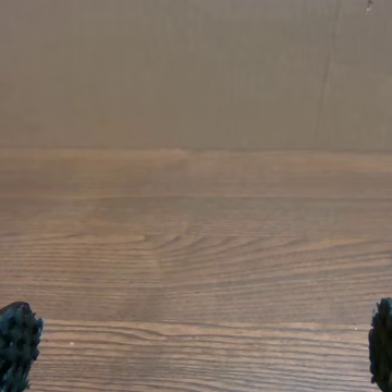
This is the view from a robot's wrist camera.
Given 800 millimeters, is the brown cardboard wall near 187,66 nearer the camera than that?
yes

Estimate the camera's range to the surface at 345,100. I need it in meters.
0.567

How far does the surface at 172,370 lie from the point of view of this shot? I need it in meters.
0.263

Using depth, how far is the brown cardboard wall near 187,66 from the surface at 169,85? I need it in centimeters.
4.4

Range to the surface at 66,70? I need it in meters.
0.579

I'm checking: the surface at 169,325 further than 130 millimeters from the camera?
yes

